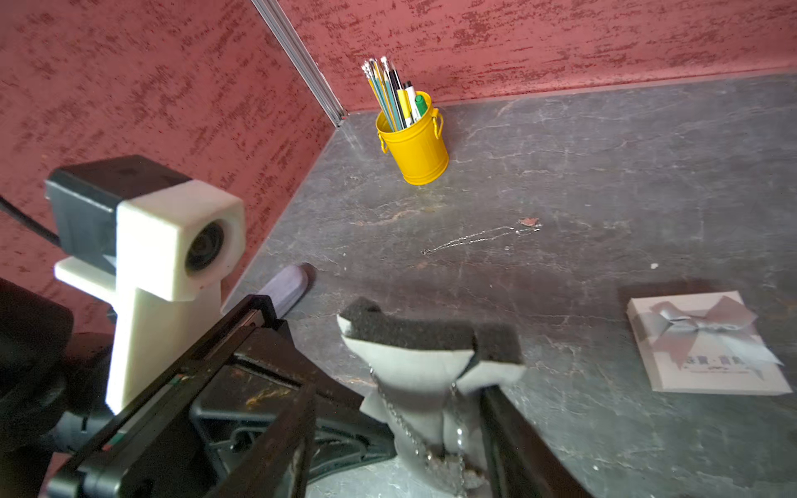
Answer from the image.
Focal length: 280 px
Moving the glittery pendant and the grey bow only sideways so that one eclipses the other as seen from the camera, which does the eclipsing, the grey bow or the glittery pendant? The glittery pendant
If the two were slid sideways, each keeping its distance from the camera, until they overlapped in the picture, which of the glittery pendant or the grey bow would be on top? The glittery pendant
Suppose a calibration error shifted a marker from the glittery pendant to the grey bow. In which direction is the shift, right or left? Right
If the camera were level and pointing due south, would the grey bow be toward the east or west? West
